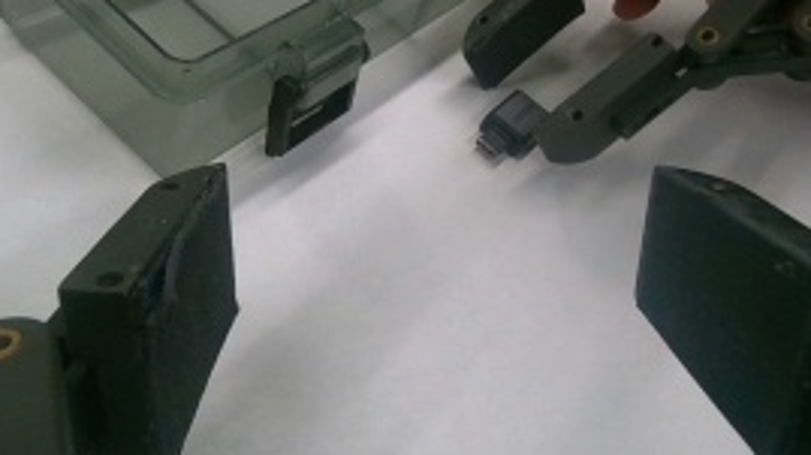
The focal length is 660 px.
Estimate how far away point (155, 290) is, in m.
0.063
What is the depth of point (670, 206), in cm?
8.0
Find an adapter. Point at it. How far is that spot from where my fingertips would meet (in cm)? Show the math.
Where the fingertips would meet: at (429, 213), depth ≈ 11.2 cm
Adapter: at (508, 125), depth ≈ 18.9 cm
Ahead = object depth − fingertip depth = 18.9 − 11.2 = 7.7 cm
Right of the fingertips ≈ 3.0 cm
Down from the fingertips ≈ -2.4 cm
Total distance = √(ahead² + right² + down²) = √(7.7² + 3.0² + (-2.4)²) = 8.6 cm
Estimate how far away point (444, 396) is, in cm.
14.5
